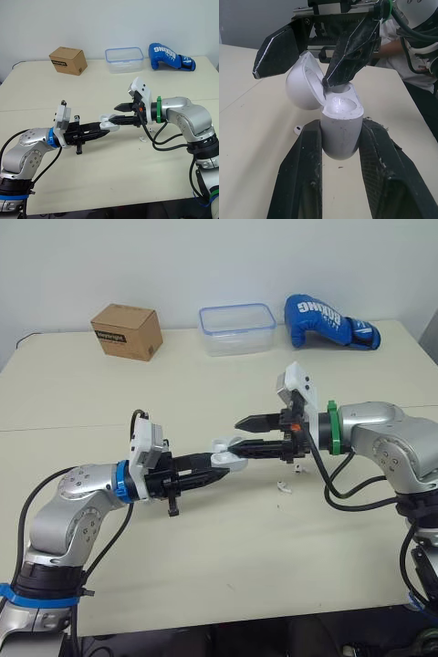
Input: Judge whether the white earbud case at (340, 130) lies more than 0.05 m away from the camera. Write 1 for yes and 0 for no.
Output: 1
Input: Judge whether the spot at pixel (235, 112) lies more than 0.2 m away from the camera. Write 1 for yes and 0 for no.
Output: 1
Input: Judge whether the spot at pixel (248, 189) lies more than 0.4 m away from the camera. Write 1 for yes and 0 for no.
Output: 0
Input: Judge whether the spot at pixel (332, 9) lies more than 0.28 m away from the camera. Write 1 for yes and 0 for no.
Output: 0
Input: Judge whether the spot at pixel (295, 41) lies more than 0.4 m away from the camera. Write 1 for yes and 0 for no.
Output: 0
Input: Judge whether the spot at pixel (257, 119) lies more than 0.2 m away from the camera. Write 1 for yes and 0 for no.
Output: 1
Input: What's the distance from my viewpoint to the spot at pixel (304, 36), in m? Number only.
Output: 0.156
